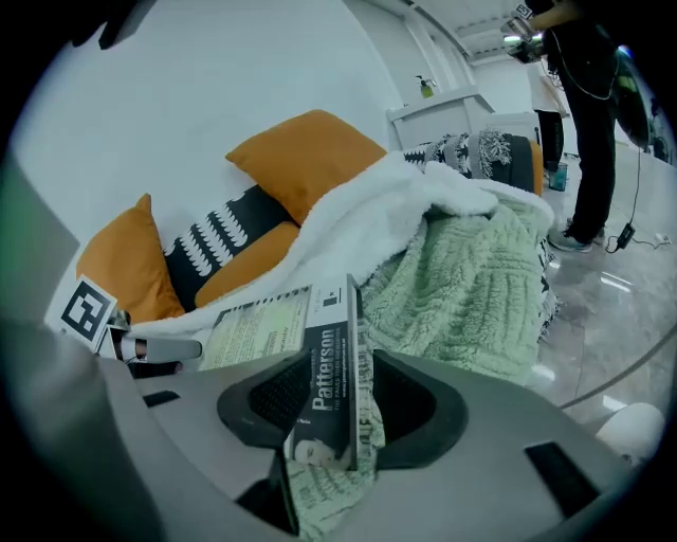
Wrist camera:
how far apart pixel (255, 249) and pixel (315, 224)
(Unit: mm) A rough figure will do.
193
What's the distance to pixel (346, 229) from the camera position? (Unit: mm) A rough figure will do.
292
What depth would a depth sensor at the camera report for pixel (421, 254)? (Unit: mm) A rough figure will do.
195
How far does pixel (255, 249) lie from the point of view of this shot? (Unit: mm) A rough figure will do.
367
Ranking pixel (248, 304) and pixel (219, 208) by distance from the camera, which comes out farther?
pixel (219, 208)
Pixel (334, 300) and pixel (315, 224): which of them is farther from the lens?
pixel (315, 224)
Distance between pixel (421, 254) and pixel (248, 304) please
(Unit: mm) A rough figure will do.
252
